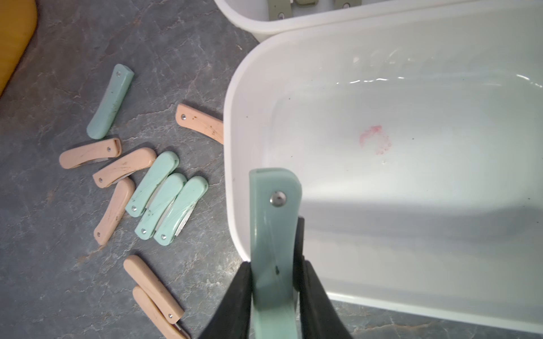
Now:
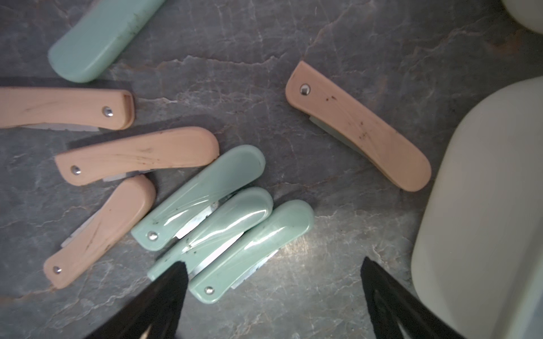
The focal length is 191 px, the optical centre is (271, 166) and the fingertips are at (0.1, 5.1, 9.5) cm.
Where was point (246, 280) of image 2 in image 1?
[183, 230]
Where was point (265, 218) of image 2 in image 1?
[181, 189]
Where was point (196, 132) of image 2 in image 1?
[142, 149]
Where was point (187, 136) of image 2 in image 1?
[139, 152]
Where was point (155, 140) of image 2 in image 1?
[127, 157]
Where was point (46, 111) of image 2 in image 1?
[87, 155]
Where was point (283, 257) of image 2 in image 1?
[200, 213]
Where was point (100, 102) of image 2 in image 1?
[105, 145]
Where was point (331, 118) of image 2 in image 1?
[197, 127]
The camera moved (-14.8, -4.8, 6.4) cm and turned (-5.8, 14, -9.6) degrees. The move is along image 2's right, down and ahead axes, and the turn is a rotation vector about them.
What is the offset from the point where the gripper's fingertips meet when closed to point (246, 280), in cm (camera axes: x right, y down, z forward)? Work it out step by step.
Same point in image 1: (183, 230)
Lens distortion: small
With the camera's turn undone = (183, 230) rotated by (5.8, -14, 9.6) degrees = (112, 196)
Shift in x = 112 - 246 = -134 px
Pixels from centre = 112 - 271 = -159 px
Depth = (focal length * move right - pixels from centre * move ahead) / shift = (191 * (-14.8) - (-159) * 6.4) / (-134) = (-2826.8 - (-1017.6)) / (-134) = -1809.2 / (-134) = 13.5 cm
Right of the camera: about -1.8 cm
Down from the camera: about 7.6 cm
From the fingertips = (right, down, depth) - fingertips = (-1.8, 7.6, 13.5) - (0.1, 5.1, 9.5) = (-1.9, 2.5, 4.0) cm
Between the fingers? no
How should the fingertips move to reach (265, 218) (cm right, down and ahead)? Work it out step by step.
Same point in image 1: (181, 189)
Lens distortion: small
With the camera's turn undone = (181, 189) rotated by (5.8, -14, 9.6) degrees = (114, 150)
Shift in x = 114 - 265 = -151 px
Pixels from centre = 114 - 271 = -157 px
Depth = (focal length * move right - pixels from centre * move ahead) / shift = (191 * (-14.8) - (-157) * 6.4) / (-151) = (-2826.8 - (-1004.8)) / (-151) = -1822 / (-151) = 12.1 cm
Right of the camera: about -0.4 cm
Down from the camera: about 3.1 cm
From the fingertips = (right, down, depth) - fingertips = (-0.4, 3.1, 12.1) - (0.1, 5.1, 9.5) = (-0.5, -2.0, 2.6) cm
Between the fingers? no
